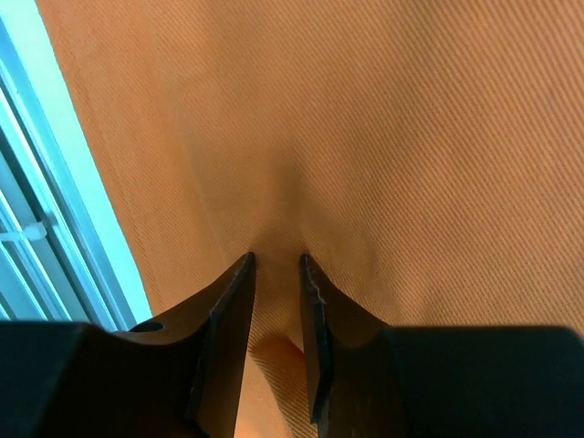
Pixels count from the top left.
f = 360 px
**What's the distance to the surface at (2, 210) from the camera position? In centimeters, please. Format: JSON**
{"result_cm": 18.0}

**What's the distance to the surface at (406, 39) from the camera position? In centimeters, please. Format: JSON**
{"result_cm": 10.1}

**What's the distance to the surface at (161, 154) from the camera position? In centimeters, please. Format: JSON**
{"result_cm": 14.3}

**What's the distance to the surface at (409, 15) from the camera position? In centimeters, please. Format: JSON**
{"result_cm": 9.8}

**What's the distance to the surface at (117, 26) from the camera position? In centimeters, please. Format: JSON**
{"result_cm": 12.2}

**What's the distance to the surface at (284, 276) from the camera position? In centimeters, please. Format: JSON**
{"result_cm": 14.9}

